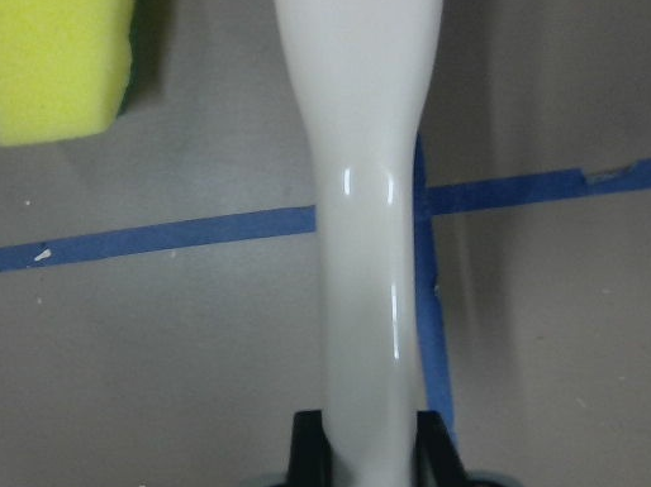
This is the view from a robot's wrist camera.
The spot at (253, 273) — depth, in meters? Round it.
0.22m.

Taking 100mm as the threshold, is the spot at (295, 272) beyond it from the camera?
Yes.

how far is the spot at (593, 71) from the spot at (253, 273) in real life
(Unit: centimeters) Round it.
13cm.

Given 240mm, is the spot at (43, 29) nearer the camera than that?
Yes.

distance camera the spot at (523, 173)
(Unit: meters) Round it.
0.19m.

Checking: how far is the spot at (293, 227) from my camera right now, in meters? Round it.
0.21m.

